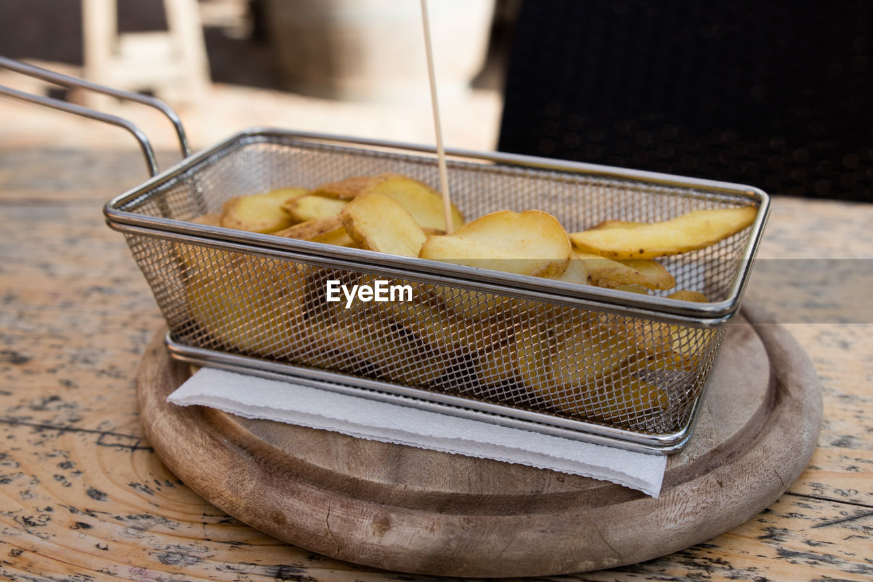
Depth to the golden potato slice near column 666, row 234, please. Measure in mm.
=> About 361 mm.
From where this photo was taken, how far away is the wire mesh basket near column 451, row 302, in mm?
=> About 338 mm.
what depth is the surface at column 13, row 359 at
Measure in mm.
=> About 400 mm.
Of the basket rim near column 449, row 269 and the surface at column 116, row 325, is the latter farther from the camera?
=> Yes.
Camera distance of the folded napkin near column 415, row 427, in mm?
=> About 343 mm.
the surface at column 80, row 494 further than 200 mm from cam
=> Yes.
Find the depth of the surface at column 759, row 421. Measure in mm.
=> About 352 mm.
